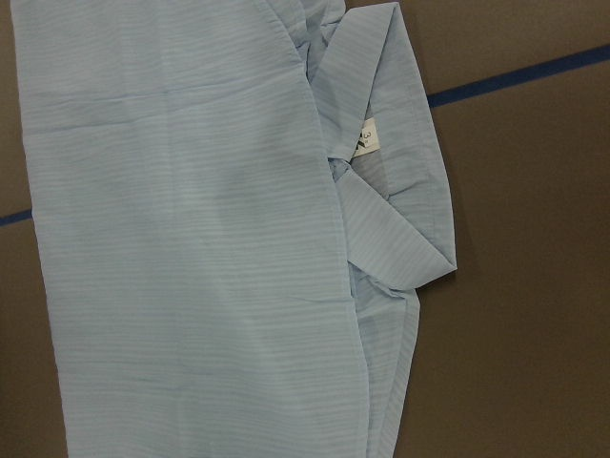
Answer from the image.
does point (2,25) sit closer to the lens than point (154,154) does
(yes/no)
no
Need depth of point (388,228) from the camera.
Roughly 33 centimetres.
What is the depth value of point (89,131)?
About 44 centimetres from the camera.
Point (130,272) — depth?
Roughly 42 centimetres.
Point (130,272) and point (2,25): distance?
Around 33 centimetres, point to point.
